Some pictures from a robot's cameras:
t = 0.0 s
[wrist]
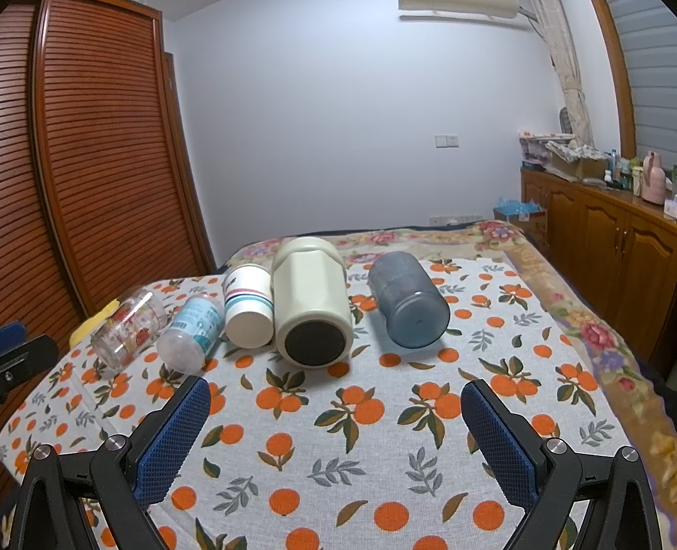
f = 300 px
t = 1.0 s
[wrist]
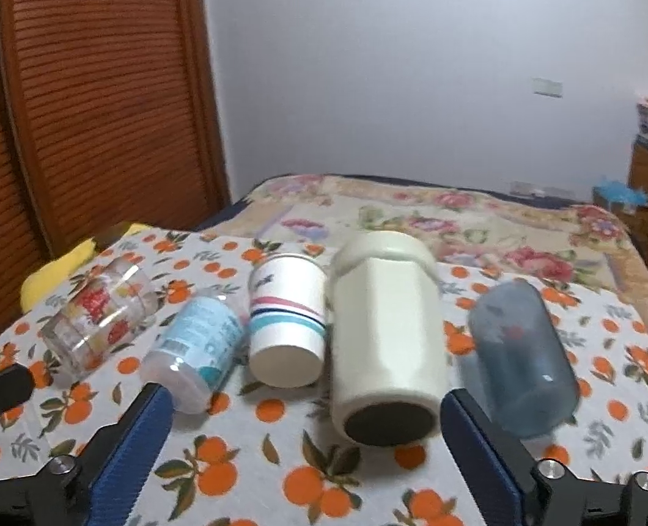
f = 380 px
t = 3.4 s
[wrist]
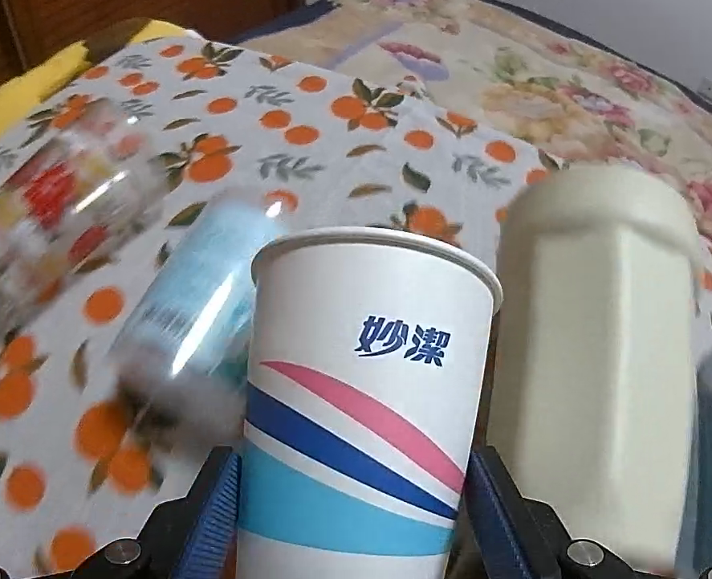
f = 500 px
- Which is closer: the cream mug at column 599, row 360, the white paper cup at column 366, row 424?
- the white paper cup
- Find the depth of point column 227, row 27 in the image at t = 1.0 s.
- 1.93m
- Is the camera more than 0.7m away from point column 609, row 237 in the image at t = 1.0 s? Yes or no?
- yes
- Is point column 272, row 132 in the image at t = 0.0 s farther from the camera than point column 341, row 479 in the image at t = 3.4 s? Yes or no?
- yes
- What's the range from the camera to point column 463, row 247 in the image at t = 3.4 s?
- 0.25m
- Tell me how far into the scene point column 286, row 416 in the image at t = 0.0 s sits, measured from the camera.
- 0.23m
